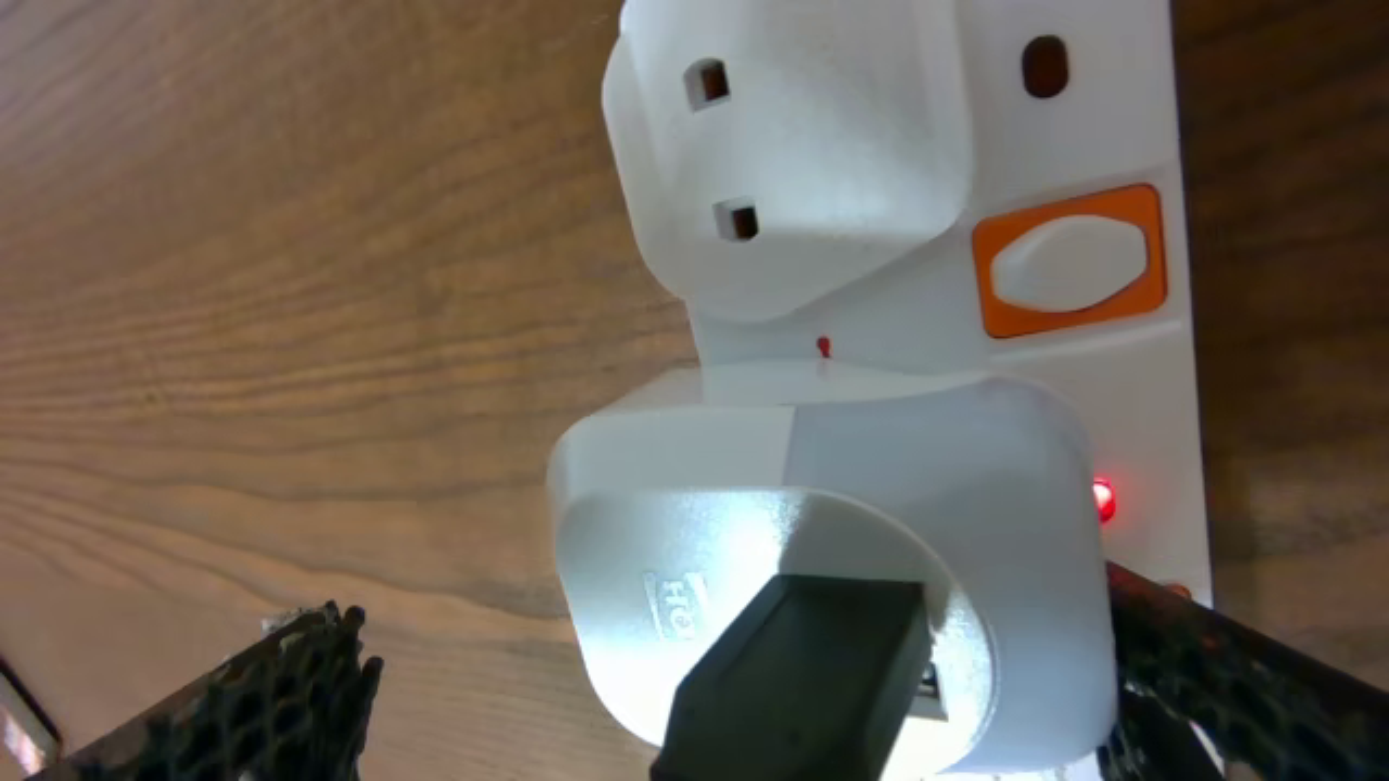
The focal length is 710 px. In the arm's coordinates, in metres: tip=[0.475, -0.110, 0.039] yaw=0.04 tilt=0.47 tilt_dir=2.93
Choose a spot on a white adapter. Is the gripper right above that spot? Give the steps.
White adapter: at (899, 165)
Spot straight below the gripper: (686, 645)
Offset right in the picture ≈ 0.019 m
Offset up in the picture ≈ 0.062 m
Picture right, in the arm's axes = (cos(yaw), sin(yaw)) = (cos(0.04), sin(0.04)) = (0.999, 0.040)
Picture up, in the arm's axes = (-sin(yaw), cos(yaw)) = (-0.040, 0.999)
Move = offset right × picture right + offset up × picture up = 0.019 × (0.999, 0.040) + 0.062 × (-0.040, 0.999) = (0.017, 0.063) m
Target = tip + move = (0.475, -0.110) + (0.017, 0.063) = (0.492, -0.047) m
Length of the move = √(0.017² + 0.063²) = 0.065 m
Lined up (within 0.02 m)? 0.065 ≥ 0.02, so no
